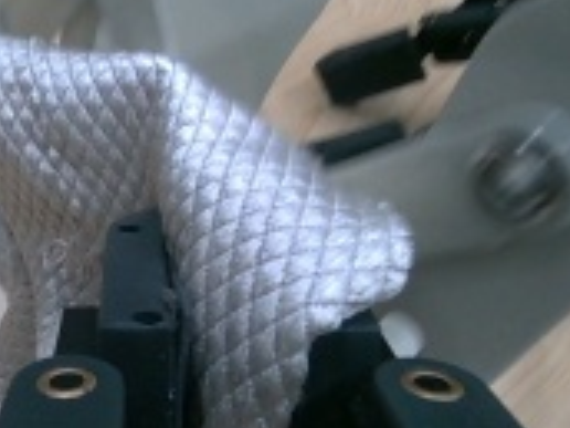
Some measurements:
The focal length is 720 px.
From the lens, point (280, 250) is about 3in away.
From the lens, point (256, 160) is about 4in away.
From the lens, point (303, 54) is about 13in away.
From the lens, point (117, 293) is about 3in away.
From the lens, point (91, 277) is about 5in away.
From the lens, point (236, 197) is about 4in away.
